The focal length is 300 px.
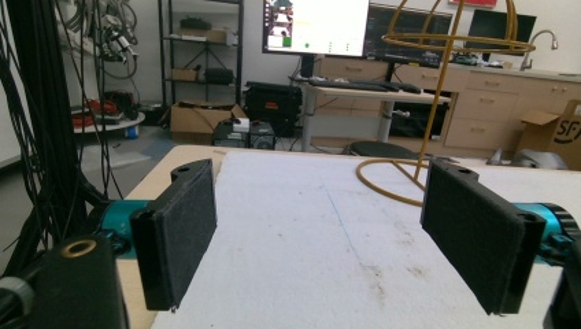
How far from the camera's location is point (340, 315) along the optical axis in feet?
0.607

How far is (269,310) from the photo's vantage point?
0.185 metres

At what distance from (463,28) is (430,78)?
81.4 centimetres

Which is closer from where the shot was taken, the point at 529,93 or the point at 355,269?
the point at 355,269

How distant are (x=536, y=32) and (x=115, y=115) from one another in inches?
159.11

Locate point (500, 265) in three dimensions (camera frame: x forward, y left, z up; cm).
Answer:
(6.9, -4.9, -2.4)

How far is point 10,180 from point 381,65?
2.792 meters

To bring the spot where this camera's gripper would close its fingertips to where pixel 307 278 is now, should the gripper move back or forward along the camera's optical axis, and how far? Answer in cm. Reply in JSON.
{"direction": "forward", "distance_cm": 10.0}

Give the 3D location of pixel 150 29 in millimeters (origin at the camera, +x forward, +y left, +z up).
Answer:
(2895, 1379, 1324)

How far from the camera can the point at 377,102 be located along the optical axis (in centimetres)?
235.9

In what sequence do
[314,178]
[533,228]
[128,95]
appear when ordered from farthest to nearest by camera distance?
[128,95] > [314,178] > [533,228]

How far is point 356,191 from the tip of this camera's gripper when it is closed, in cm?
26.2

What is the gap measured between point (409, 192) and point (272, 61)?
9.797ft

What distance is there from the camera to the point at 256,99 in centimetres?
281.2

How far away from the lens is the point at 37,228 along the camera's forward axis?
0.879 m

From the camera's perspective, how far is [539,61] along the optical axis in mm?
3028

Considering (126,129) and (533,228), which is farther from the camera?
(126,129)

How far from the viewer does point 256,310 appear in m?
0.184

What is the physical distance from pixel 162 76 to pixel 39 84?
85.19 inches

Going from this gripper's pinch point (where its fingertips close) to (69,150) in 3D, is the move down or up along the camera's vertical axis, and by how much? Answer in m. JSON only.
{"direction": "up", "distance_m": 0.054}

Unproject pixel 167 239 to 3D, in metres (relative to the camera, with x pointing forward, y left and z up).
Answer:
(0.070, 0.029, -0.018)

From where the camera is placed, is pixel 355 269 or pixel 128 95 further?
pixel 128 95

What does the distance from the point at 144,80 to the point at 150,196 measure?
3117 millimetres

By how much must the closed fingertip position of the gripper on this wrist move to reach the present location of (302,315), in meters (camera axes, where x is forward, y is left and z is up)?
(0.069, 0.003, -0.086)

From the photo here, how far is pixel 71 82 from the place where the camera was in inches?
91.58

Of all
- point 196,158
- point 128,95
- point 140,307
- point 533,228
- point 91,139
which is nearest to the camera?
point 533,228

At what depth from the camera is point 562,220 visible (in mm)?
70
